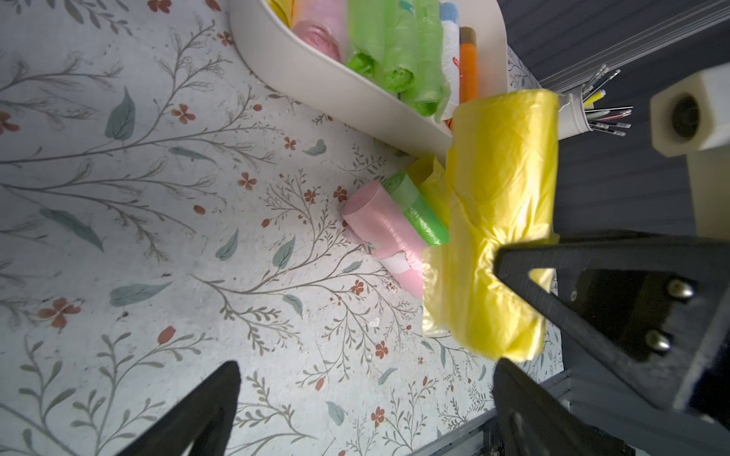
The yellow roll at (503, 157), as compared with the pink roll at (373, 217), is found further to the right in the image.
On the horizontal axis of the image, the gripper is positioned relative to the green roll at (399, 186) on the left.
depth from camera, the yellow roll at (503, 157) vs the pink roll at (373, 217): closer
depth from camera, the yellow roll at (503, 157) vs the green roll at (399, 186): closer
